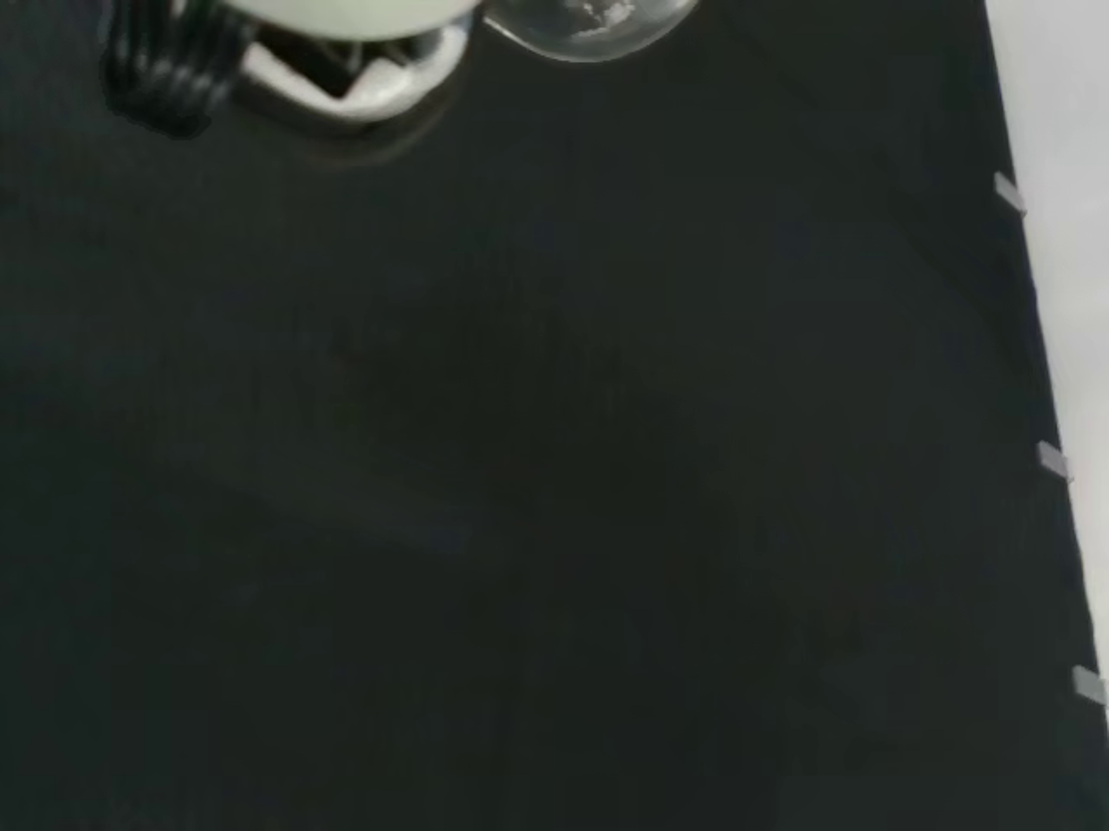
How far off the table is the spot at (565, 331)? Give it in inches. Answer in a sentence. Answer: It's 0.0 inches up.
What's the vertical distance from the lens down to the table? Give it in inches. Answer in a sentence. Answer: It's 12.6 inches up.
